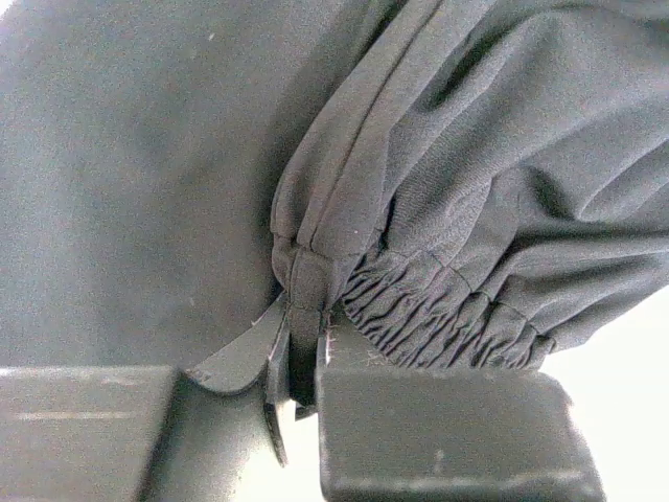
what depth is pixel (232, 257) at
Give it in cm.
approximately 14.8 centimeters
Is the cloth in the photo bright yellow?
No, it's dark grey.
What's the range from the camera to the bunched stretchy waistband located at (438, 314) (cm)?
approximately 17.4 centimeters
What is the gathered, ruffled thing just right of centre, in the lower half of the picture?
It's a gathered, elastic-looking edge of the fabric.
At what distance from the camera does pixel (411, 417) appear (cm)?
approximately 3.2 centimeters
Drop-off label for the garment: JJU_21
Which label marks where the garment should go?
The garment should go to the spot labelled JJU_21.
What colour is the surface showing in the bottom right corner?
White.
